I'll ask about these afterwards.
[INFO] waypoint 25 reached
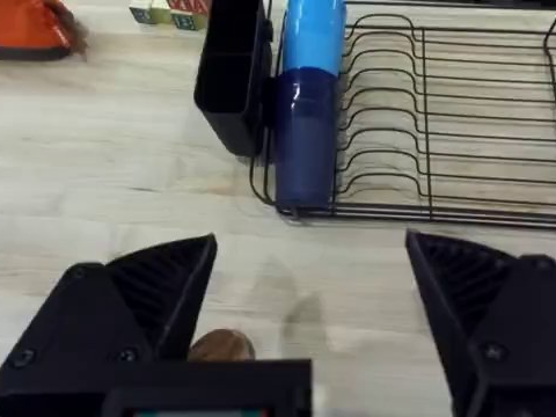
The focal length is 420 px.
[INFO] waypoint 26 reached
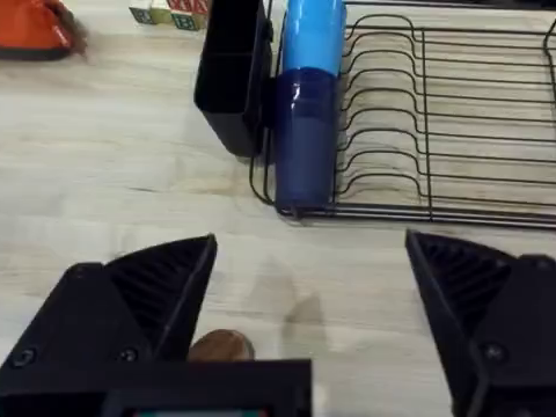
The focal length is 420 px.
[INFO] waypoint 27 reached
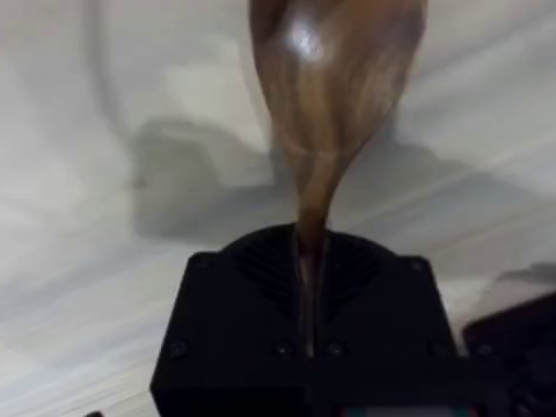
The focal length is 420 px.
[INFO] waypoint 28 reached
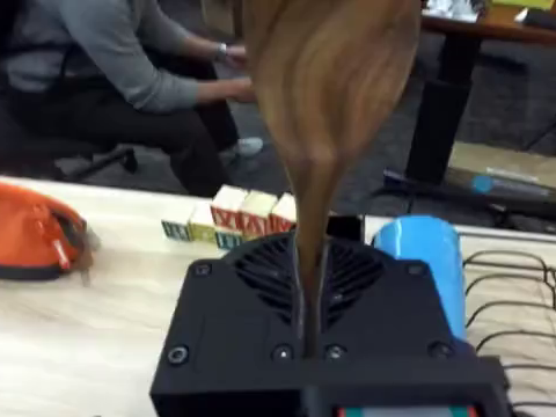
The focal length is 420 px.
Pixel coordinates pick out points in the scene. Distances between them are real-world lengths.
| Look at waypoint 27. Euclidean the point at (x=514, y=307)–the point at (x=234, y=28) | 23.2 cm |
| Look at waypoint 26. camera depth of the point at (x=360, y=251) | 47.4 cm |
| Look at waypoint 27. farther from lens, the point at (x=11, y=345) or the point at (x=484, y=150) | the point at (x=11, y=345) |
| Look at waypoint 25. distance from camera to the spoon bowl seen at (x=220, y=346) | 42.5 cm |
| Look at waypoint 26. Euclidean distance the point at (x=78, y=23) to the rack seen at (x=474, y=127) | 56.3 cm |
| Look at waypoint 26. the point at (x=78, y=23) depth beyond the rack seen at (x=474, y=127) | 10.9 cm |
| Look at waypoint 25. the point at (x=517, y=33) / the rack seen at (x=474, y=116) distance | 14.7 cm |
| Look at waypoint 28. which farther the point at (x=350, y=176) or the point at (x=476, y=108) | the point at (x=476, y=108) |
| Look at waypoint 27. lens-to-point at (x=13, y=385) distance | 29.6 cm |
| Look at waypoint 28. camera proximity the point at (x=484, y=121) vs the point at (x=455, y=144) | the point at (x=455, y=144) |
